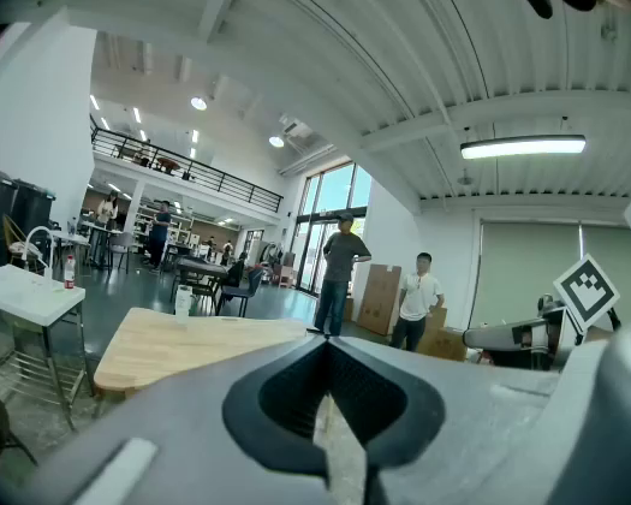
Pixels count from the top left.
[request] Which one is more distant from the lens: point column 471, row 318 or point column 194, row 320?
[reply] Point column 471, row 318
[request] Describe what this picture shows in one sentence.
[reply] A wide-angle view from a gripper shows a bright, high-ceilinged workspace with tables, chairs, cardboard boxes, two people standing nearby and others further back near a mezzanine.
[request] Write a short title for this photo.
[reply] Gripper's view of a busy workspace
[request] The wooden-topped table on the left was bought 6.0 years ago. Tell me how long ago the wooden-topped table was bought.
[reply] The wooden-topped table was bought 6.0 years ago.
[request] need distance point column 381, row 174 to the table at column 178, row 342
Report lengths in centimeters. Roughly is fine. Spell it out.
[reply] Two hundred fifty-six centimetres
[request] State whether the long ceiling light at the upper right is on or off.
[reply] On
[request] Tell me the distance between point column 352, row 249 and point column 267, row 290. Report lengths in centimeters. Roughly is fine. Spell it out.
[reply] Three hundred eighteen centimetres
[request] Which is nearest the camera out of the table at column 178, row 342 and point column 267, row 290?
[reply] The table at column 178, row 342
